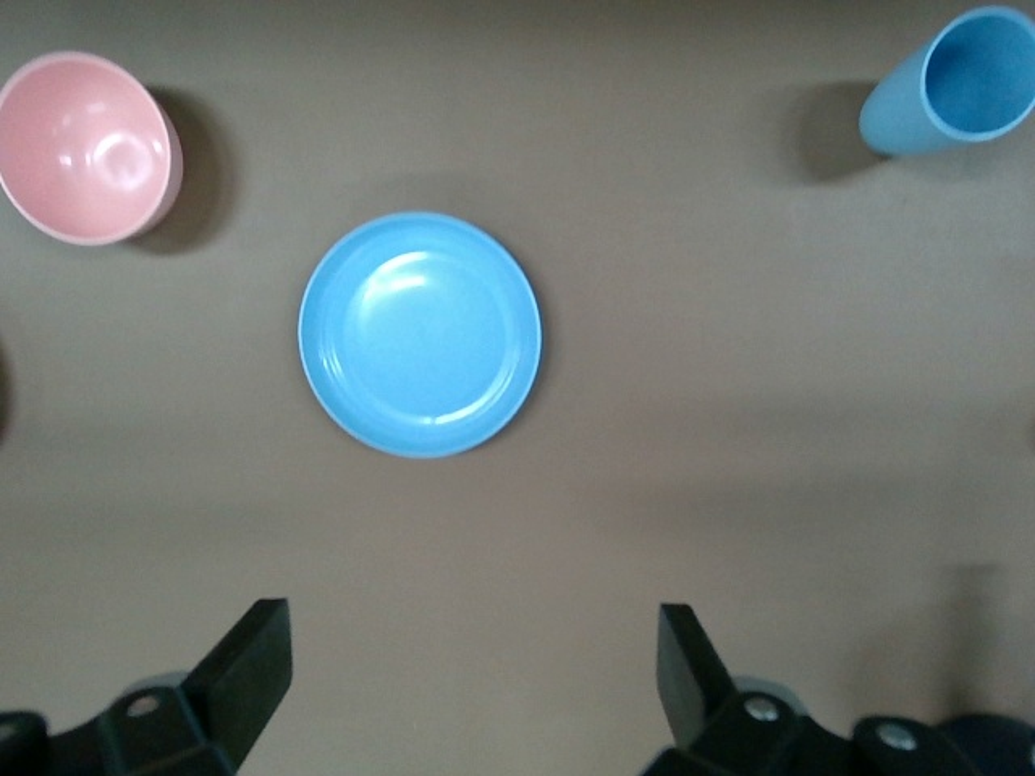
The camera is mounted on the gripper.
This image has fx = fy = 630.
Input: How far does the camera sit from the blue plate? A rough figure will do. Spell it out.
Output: fifty-three centimetres
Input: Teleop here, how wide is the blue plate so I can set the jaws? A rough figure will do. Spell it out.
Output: twenty centimetres
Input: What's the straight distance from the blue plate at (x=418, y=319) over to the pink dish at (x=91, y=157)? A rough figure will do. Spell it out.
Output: twenty-nine centimetres
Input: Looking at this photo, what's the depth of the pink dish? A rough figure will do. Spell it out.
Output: fifty centimetres
